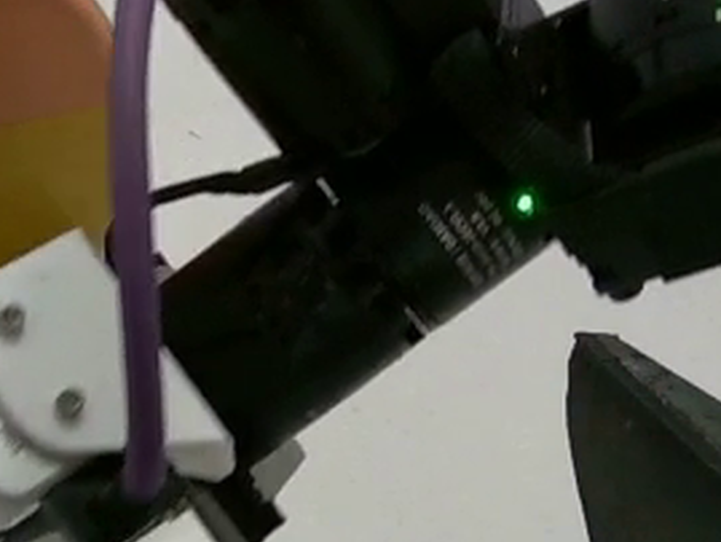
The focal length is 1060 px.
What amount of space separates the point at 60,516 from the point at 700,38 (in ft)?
0.56

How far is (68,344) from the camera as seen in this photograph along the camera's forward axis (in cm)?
20.2

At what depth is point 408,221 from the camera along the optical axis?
0.865 feet

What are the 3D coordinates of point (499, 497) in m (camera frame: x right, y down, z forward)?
(0.068, 0.112, 0.529)

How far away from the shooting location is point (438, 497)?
1.702 ft

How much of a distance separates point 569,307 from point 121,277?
491 mm

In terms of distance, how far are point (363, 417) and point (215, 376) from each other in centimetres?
27.9

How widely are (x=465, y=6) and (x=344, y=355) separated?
9.3 centimetres

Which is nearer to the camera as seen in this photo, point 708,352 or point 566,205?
point 566,205

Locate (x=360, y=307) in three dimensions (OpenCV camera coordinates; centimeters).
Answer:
(0.0, 0.9, 26.9)

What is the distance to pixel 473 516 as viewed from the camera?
516 mm

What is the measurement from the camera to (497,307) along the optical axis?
2.052ft

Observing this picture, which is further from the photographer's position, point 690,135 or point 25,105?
point 25,105

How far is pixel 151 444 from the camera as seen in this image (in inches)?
7.34

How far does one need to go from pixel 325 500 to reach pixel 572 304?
0.22 metres

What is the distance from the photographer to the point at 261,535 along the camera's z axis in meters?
0.26

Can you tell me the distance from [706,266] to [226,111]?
0.48 meters

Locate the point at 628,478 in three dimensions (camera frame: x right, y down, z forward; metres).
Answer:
(0.031, 0.024, 0.124)

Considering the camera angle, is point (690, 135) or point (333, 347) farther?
point (333, 347)

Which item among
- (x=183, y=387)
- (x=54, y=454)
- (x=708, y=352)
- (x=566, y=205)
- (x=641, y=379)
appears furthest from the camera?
(x=708, y=352)

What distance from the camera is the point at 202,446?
227mm

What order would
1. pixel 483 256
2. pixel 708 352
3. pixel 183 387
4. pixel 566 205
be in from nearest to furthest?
1. pixel 183 387
2. pixel 566 205
3. pixel 483 256
4. pixel 708 352

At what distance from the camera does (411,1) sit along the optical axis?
234 millimetres
